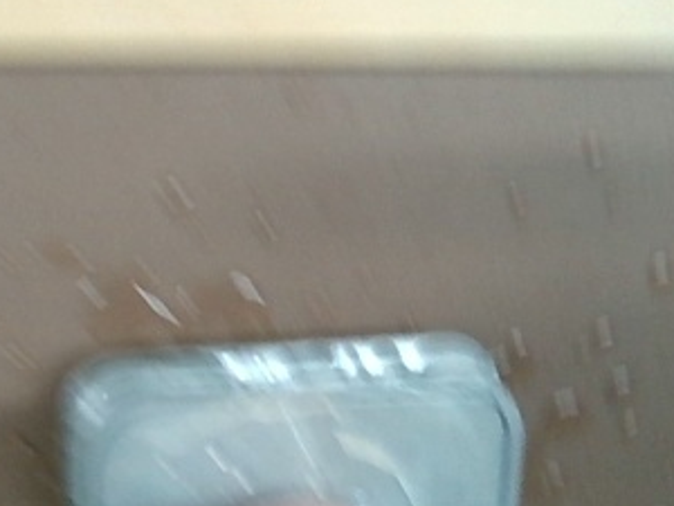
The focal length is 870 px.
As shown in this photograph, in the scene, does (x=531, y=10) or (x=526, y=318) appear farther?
(x=526, y=318)

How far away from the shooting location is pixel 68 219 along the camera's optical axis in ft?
0.901

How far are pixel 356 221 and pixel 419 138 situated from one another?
0.116 feet

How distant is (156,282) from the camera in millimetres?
287

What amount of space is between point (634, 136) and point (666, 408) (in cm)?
10.6

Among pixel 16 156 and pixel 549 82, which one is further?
pixel 549 82

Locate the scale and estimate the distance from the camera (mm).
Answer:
(142, 489), 258 mm

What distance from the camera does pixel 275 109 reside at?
290 millimetres

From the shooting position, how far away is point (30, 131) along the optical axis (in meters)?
0.267

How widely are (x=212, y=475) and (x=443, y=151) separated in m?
0.135

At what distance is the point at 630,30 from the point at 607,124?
3.2cm

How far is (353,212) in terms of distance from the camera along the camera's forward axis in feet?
0.997

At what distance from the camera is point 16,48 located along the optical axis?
25.1 centimetres

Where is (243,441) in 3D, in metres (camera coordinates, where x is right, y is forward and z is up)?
(-0.029, 0.265, -0.058)

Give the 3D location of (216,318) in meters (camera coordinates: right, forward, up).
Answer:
(-0.041, 0.295, -0.022)

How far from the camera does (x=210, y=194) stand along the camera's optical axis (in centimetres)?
28.8

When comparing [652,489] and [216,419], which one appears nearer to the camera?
[216,419]

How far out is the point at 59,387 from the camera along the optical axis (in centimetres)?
28.2
